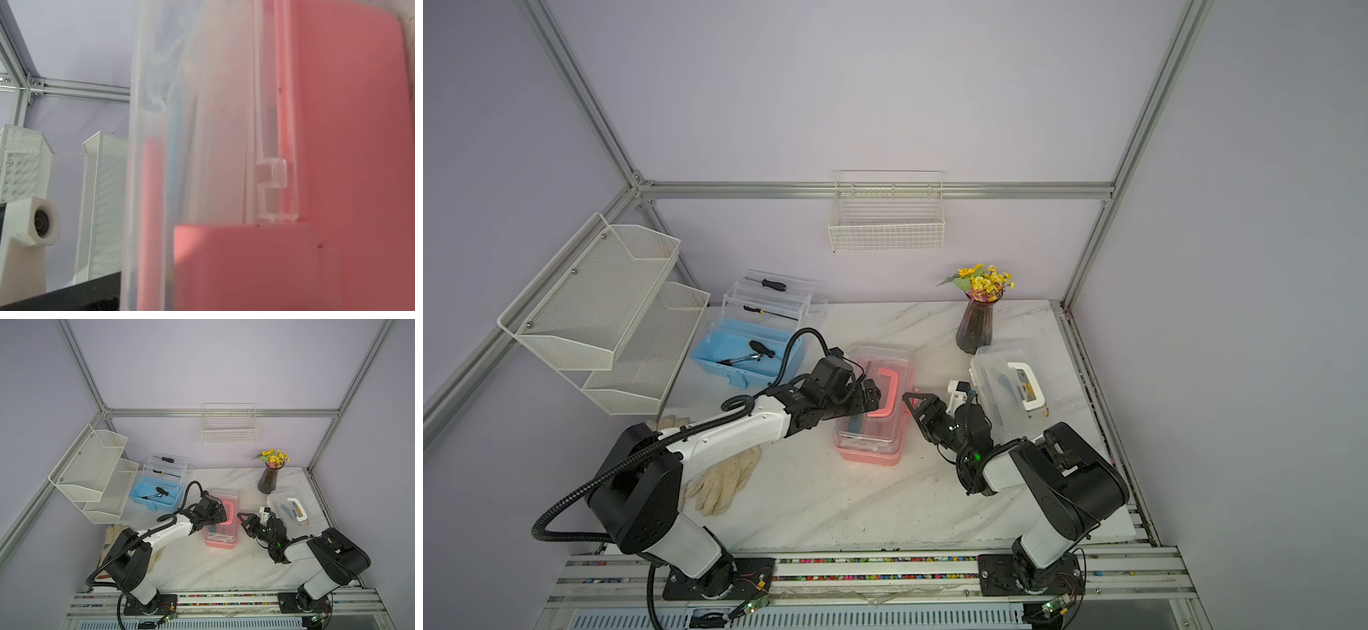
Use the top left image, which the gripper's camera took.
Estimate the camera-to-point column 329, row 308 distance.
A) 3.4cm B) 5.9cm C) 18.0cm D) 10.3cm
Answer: D
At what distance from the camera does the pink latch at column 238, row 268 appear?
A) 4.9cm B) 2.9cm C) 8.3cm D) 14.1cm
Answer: C
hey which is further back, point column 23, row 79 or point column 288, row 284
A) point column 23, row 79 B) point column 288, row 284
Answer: A
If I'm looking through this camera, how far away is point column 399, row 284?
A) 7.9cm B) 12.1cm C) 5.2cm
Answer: B
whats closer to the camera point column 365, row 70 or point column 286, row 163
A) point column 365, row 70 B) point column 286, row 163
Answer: B
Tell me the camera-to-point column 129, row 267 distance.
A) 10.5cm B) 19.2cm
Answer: A
